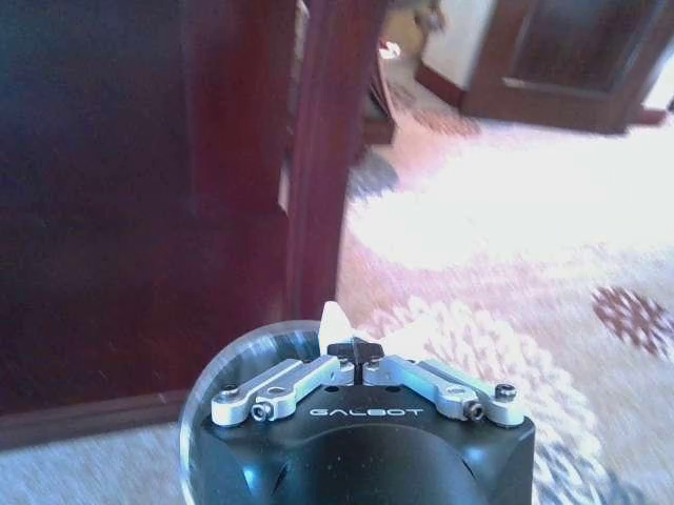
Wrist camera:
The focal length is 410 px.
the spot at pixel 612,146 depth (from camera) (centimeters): 180.7
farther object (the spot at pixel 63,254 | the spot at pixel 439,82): spot at pixel 439,82
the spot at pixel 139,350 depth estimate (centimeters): 59.6
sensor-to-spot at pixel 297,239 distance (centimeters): 49.8
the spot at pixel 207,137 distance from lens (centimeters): 74.7
